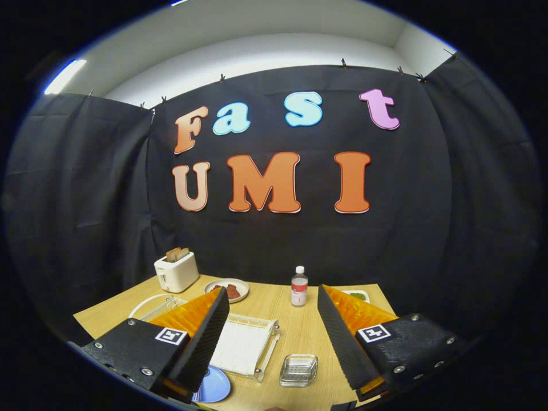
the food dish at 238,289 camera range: 28 inches
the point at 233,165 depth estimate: 35 inches
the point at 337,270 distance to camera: 30 inches
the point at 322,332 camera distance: 16 inches
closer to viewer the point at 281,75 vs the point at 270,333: The point at 270,333
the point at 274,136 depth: 32 inches
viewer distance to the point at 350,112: 28 inches
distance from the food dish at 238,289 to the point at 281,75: 49 inches
